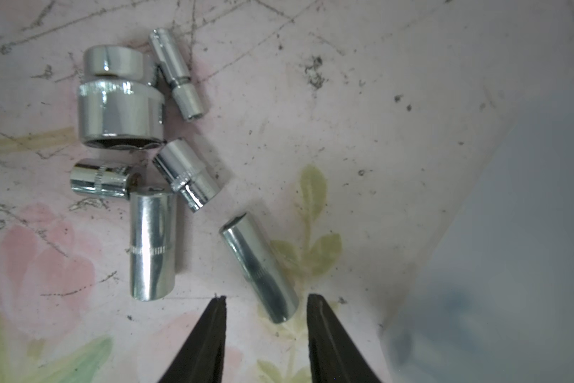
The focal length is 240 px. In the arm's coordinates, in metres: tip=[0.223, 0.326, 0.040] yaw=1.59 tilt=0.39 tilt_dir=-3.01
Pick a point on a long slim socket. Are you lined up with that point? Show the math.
Long slim socket: pixel (258, 268)
Spot straight below the gripper: (267, 292)
Offset right in the image ≈ -0.004 m
Offset up in the image ≈ 0.010 m
Image right, in the arm's axes = (cos(yaw), sin(yaw)) = (cos(1.59), sin(1.59)) = (-0.019, 1.000)
Image up, in the arm's axes = (-sin(yaw), cos(yaw)) = (-1.000, -0.019)
Move = offset right × image right + offset up × image up = -0.004 × (-0.019, 1.000) + 0.010 × (-1.000, -0.019) = (-0.010, -0.004) m
New position = tip + move = (0.223, 0.326) + (-0.010, -0.004) = (0.213, 0.322) m
Distance to move = √((-0.010)² + (-0.004)²) = 0.011 m
Lined up (within 0.02 m)? 0.011 < 0.02, so yes
